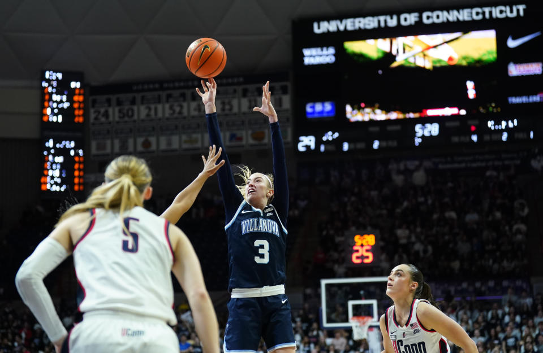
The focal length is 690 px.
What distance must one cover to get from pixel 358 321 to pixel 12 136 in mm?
12372

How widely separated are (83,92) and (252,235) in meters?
13.6

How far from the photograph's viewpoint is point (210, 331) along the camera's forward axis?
2799 millimetres

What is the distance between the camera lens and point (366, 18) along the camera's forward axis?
15.1 m

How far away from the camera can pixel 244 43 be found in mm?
19281

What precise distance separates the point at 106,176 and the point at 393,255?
15.6 metres

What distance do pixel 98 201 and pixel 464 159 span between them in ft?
54.2

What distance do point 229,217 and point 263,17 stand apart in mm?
14255

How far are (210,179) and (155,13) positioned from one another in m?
6.16

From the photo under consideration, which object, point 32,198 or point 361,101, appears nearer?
point 361,101

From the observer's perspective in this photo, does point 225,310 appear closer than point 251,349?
No

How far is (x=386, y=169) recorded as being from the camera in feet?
68.1

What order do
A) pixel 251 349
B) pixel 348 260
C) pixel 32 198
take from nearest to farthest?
pixel 251 349
pixel 348 260
pixel 32 198

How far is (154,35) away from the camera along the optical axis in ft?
63.5

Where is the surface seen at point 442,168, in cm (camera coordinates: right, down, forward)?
(458, -23, 1834)

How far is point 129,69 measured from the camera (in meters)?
19.9

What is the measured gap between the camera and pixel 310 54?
14.8 meters

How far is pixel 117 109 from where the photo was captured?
60.5 feet

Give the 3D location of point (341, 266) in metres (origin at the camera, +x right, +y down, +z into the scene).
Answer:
(1.82, 2.34, 17.70)

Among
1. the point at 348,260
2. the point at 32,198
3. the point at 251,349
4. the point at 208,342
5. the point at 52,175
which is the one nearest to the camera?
the point at 208,342

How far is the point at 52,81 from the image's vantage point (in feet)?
57.7

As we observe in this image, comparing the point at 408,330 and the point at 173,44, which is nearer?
the point at 408,330

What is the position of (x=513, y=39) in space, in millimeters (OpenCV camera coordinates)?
(5040, -2865, 14281)
